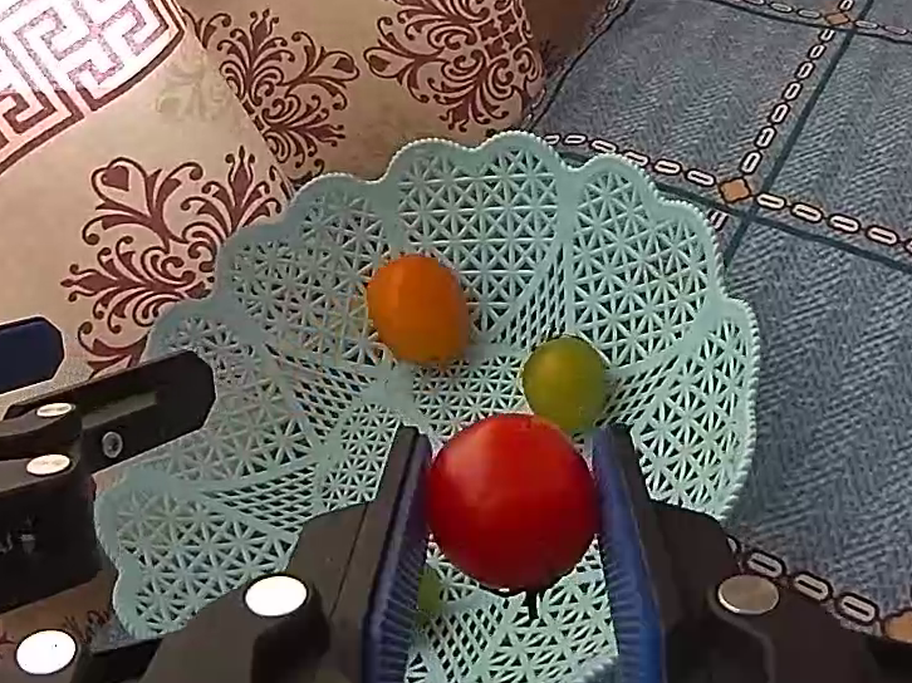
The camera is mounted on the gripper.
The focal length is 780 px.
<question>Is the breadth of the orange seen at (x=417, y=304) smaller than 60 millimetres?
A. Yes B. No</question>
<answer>A</answer>
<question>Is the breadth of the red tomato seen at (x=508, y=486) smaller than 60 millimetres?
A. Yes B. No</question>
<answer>A</answer>
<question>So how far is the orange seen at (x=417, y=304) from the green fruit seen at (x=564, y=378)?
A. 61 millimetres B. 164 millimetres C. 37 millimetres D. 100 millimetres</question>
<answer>A</answer>
